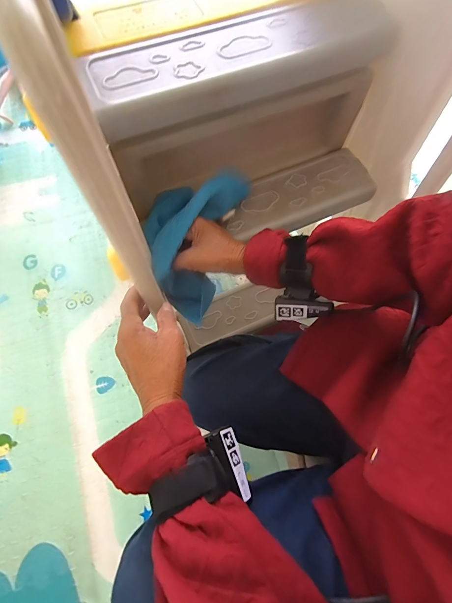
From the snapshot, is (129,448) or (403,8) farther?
(403,8)

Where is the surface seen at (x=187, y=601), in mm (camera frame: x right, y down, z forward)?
(-24, 187, 192)

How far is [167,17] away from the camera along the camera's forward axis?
1.210ft

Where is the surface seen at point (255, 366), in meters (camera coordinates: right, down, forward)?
(0.040, 0.087, 0.413)

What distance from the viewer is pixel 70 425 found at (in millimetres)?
683

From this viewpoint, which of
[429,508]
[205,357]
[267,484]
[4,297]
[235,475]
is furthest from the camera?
[4,297]

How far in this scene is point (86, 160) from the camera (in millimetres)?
183

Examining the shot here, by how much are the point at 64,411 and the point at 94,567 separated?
0.302 metres

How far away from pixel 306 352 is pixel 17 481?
0.669 m

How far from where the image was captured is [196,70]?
0.330m

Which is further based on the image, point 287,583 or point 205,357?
point 205,357

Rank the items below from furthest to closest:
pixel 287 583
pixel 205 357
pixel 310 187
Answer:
pixel 310 187 → pixel 205 357 → pixel 287 583

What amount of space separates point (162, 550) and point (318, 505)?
16.2 cm

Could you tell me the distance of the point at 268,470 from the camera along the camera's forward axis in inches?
25.71

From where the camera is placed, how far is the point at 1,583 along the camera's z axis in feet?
1.900

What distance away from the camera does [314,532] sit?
284mm

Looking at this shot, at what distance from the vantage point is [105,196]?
0.209 metres

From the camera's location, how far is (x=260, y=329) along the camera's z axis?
0.595 m

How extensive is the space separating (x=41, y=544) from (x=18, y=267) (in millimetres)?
633

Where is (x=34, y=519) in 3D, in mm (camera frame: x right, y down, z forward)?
(-383, 435, 614)

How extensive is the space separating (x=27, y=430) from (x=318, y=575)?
66.3 cm

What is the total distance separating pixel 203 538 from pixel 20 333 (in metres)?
0.728

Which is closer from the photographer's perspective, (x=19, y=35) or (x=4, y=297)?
(x=19, y=35)
